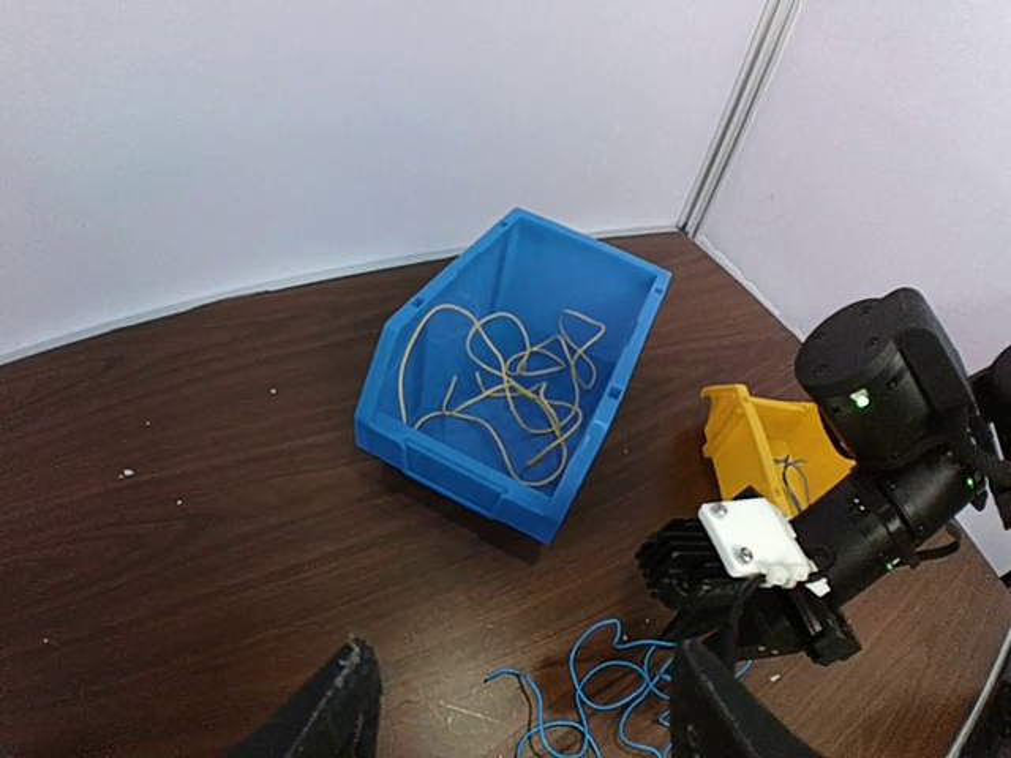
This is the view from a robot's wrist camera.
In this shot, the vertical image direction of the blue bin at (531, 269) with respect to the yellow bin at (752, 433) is up.
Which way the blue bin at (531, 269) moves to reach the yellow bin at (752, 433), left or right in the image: right.
